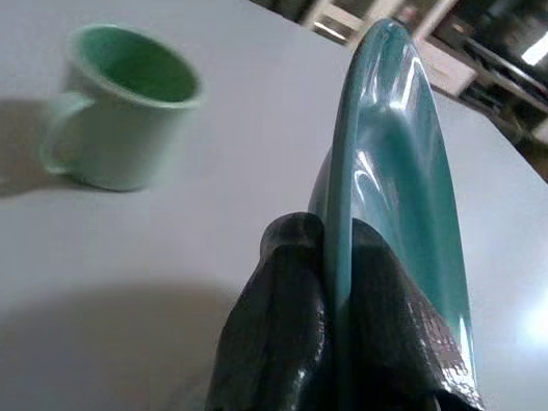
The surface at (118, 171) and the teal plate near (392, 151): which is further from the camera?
In this photo, of the surface at (118, 171) and the teal plate near (392, 151), the more distant one is the surface at (118, 171).

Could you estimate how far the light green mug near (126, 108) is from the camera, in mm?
From where the picture was taken, the light green mug near (126, 108) is about 237 mm away.

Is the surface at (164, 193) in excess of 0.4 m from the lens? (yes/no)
No.

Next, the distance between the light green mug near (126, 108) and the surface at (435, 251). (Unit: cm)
The actual distance between the light green mug near (126, 108) and the surface at (435, 251) is close to 18.8 cm.

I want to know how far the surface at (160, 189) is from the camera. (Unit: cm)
In this image, the depth of the surface at (160, 189) is roughly 29.7 cm.

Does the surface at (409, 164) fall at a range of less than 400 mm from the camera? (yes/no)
Yes.

